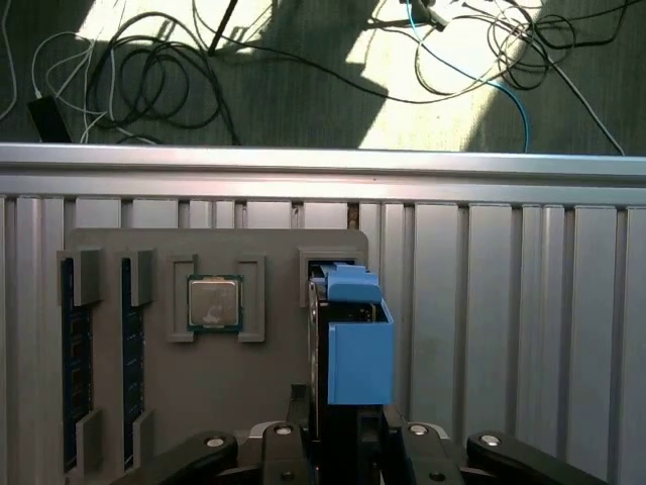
please estimate depth for the point at [431, 71]
Answer in centimeters. Tell me briefly. -> About 112.8 centimeters from the camera.
Please report the distance between the lens and the point at [41, 363]. Answer in centimeters. Tell me briefly. -> Roughly 27.9 centimeters.
is the processor chip at [215, 304] nearer to camera compared to the disk at [351, 345]
Return a boolean. -> false
How far into the scene is the grey parts fixture at [253, 394], counting from the camera? Answer in centimeters. Tell me briefly. -> 27.7 centimeters or so.
Is the point at [591, 125] more remote from the camera than the point at [519, 170]? Return a boolean. -> true
